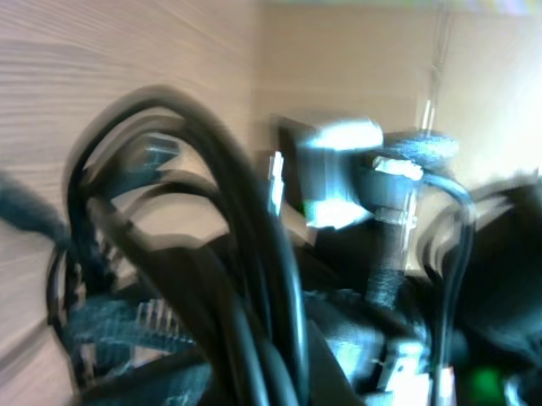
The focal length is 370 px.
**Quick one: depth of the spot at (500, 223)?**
160 mm

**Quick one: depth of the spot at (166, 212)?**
629 mm

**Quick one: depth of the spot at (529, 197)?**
155 mm

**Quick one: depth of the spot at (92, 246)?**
175 mm

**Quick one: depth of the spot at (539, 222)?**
149 mm

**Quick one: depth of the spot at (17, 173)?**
356 mm

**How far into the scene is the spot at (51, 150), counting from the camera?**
390 mm

